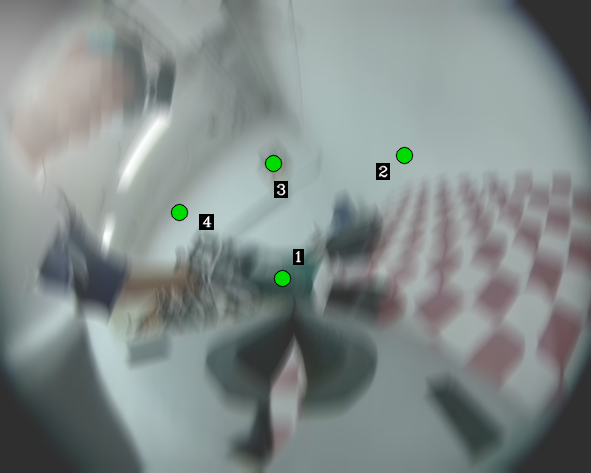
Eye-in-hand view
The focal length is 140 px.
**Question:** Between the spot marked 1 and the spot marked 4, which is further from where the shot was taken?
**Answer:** The spot marked 4 is further away.

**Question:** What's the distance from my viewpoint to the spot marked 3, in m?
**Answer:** Roughly 2.28 meters from the viewpoint.

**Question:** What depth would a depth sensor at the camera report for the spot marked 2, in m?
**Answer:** I'd estimate 0.63 meters.

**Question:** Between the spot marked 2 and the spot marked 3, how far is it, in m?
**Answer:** About 2.10 meters, straight-line.

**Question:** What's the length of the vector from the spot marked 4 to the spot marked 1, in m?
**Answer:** Looks like 3.52 meters.

